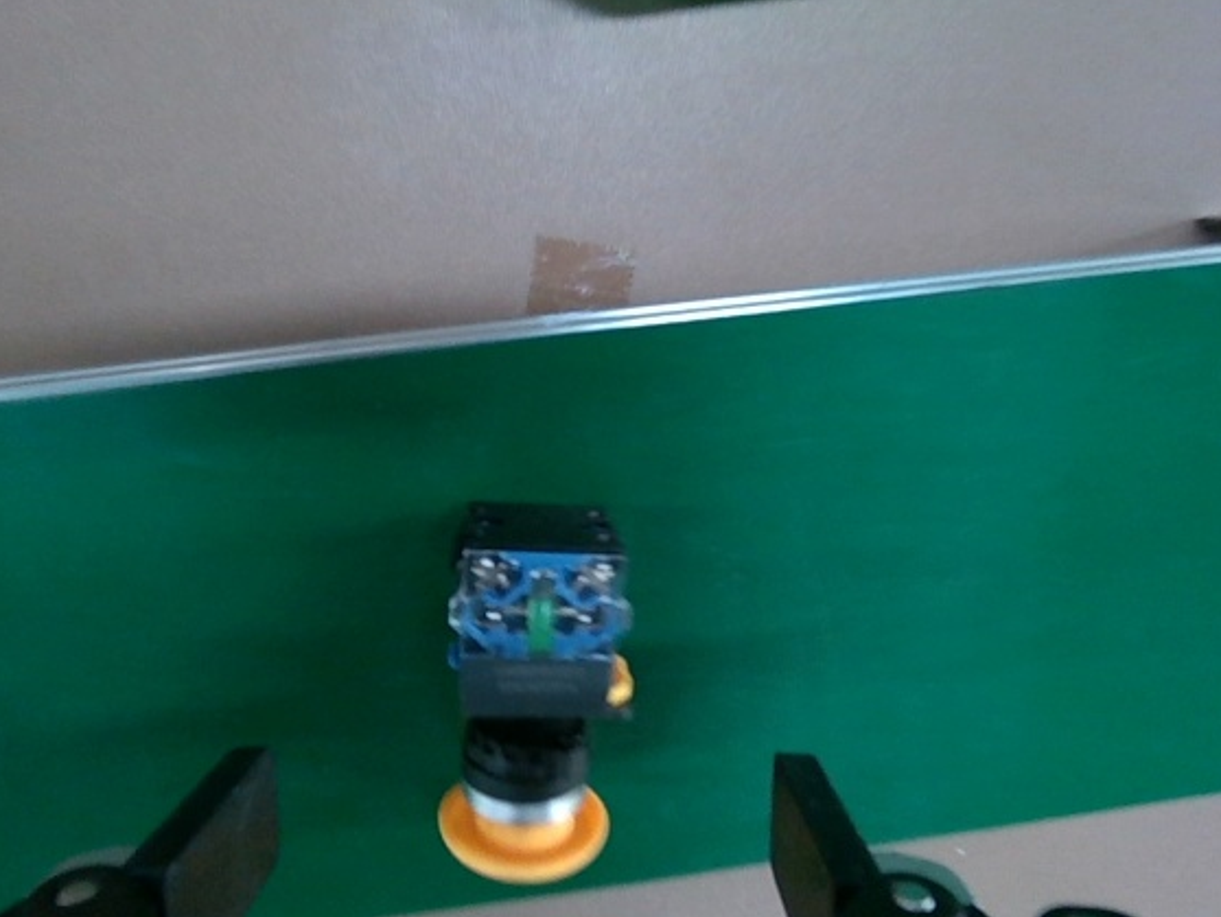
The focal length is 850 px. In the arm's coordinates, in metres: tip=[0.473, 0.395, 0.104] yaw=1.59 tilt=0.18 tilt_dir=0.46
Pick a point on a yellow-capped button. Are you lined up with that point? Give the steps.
Yellow-capped button: at (537, 694)
Where the gripper would land: (530, 744)
Error right in the image ≈ 0.001 m
Error up in the image ≈ 0.013 m
Image right, in the arm's axes = (cos(yaw), sin(yaw)) = (cos(1.59), sin(1.59)) = (-0.019, 1.000)
Image up, in the arm's axes = (-sin(yaw), cos(yaw)) = (-1.000, -0.019)
Move = error right * image right + error up * image up = 0.001 * (-0.019, 1.000) + 0.013 * (-1.000, -0.019) = (-0.013, 0.001) m
Goal = tip + move = (0.473, 0.395) + (-0.013, 0.001) = (0.460, 0.396) m
Length of the move = sqrt((-0.013)^2 + 0.001^2) = 0.013 m
Lined up (within 0.02 m)? 0.013 < 0.02, so yes
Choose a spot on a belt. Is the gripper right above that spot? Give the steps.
Belt: at (933, 508)
Where the gripper would land: (530, 744)
Error right in the image ≈ 0.097 m
Error up in the image ≈ 0.037 m
Image right, in the arm's axes = (cos(yaw), sin(yaw)) = (cos(1.59), sin(1.59)) = (-0.019, 1.000)
Image up, in the arm's axes = (-sin(yaw), cos(yaw)) = (-1.000, -0.019)
Move = error right * image right + error up * image up = 0.097 * (-0.019, 1.000) + 0.037 * (-1.000, -0.019) = (-0.039, 0.096) m
Goal = tip + move = (0.473, 0.395) + (-0.039, 0.096) = (0.434, 0.491) m
Length of the move = sqrt((-0.039)^2 + 0.096^2) = 0.104 m
Lined up (within 0.02 m)? 0.104 >= 0.02, so no
